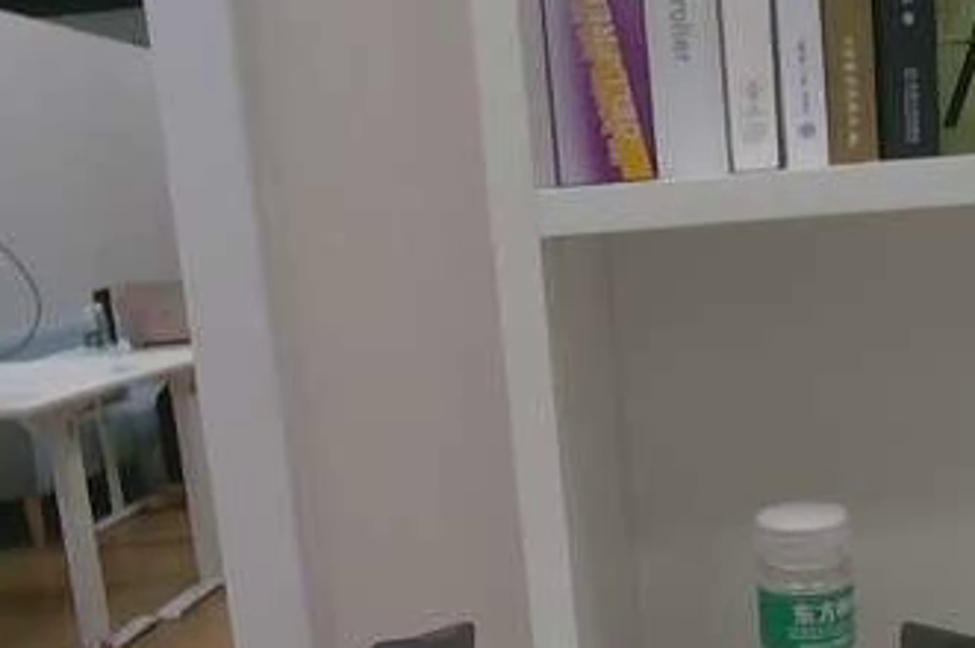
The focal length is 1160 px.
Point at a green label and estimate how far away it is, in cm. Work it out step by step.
Position in the image: (808, 625)
Edge pixels: (761, 624), (853, 620)
Apparent span = √((853 - 761)² + (624 - 620)²) = 92 px
Actual span ≈ 3.8 cm
Distance = focal length × actual span / apparent span = 1160 × 3.8 / 92 = 47.9 cm
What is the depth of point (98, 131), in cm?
541.7
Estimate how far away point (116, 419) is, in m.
4.448
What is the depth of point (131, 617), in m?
3.311
